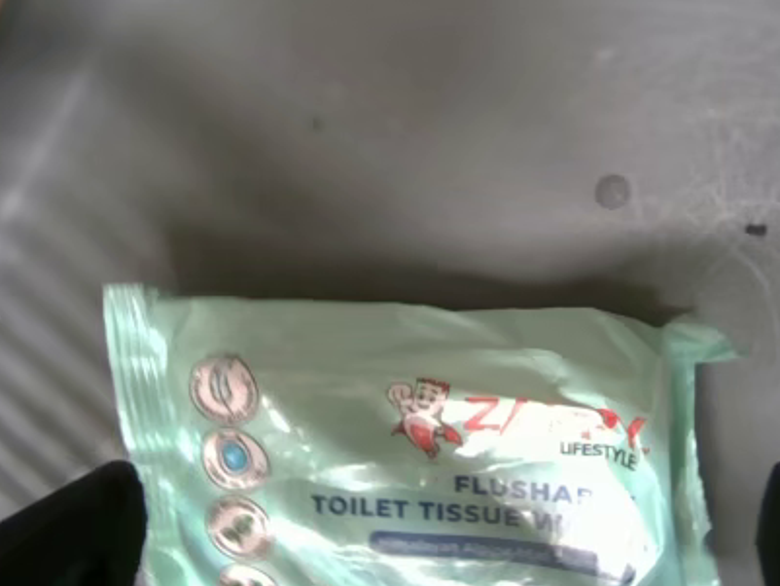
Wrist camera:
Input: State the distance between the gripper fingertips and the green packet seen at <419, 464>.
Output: approximately 2.1 centimetres
